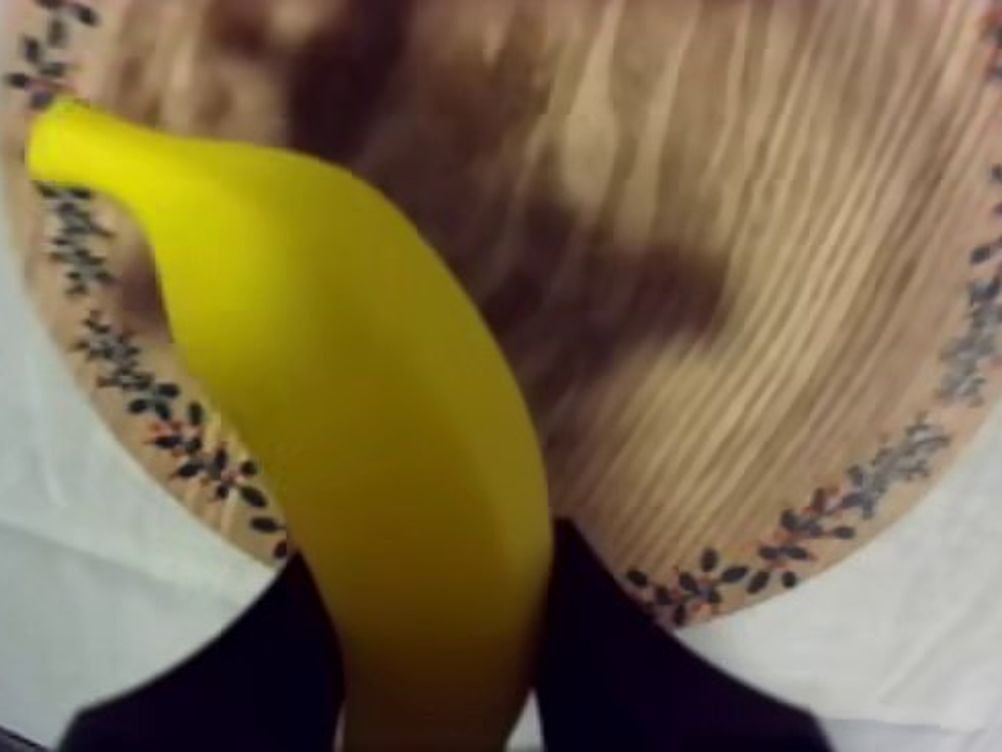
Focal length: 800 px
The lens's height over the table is 0.20 metres.
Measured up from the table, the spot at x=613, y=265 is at 0.00 metres.
